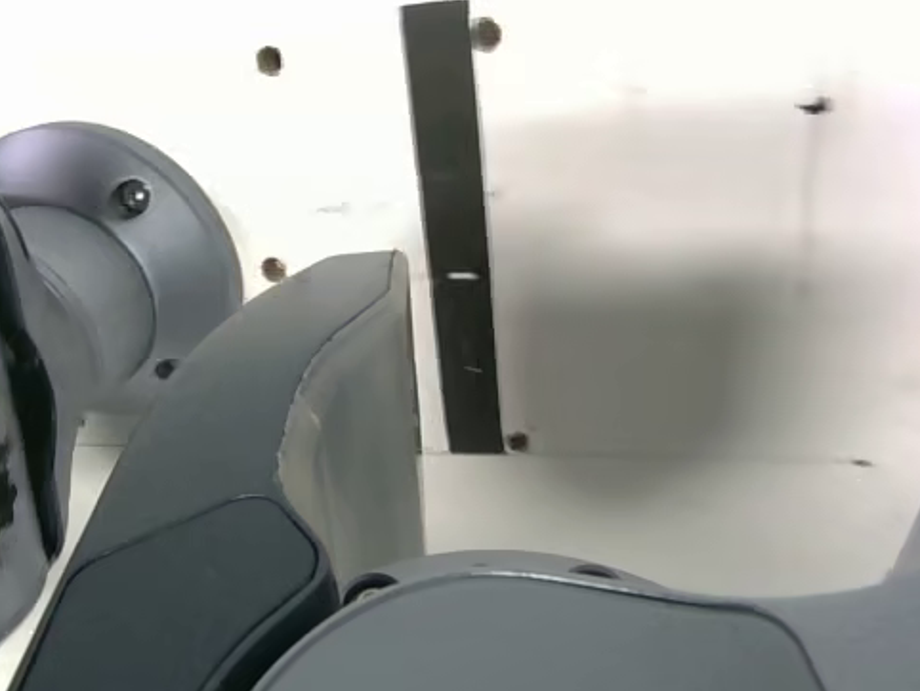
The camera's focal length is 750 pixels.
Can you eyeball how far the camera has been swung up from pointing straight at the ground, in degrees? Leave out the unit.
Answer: 28
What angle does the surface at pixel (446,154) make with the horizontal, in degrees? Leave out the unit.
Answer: 0
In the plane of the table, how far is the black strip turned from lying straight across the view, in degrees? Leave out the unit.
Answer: 85
